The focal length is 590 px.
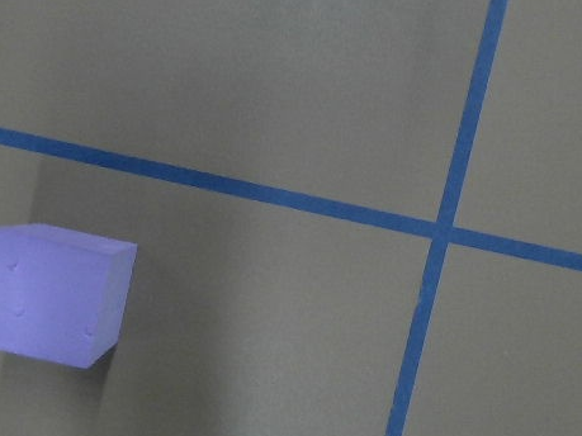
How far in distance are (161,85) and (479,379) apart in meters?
0.255

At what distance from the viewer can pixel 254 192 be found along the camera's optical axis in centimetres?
34.2

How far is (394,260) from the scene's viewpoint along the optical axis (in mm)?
347

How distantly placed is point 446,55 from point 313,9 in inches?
3.18

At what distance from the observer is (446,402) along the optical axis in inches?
13.86

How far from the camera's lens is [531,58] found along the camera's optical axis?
1.123 ft

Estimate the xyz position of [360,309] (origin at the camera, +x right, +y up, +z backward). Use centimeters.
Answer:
(4.1, -5.4, -34.8)

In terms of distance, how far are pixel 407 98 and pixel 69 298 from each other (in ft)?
0.708

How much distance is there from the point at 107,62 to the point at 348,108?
0.143 m

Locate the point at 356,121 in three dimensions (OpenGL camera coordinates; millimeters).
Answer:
(38, 56, -342)

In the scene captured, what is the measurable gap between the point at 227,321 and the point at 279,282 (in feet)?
0.128

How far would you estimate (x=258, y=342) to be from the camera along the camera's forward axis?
0.348 metres

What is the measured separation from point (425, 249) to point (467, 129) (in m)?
0.073

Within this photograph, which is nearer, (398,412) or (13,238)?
(13,238)

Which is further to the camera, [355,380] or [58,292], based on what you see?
[355,380]

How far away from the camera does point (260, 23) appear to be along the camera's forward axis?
33.8cm

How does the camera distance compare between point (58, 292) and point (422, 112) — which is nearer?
point (58, 292)

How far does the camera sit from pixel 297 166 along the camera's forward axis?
343 millimetres

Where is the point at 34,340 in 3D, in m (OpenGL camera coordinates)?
(-0.126, -0.060, -0.282)

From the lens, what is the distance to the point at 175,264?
34.5 cm

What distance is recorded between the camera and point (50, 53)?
0.337 metres
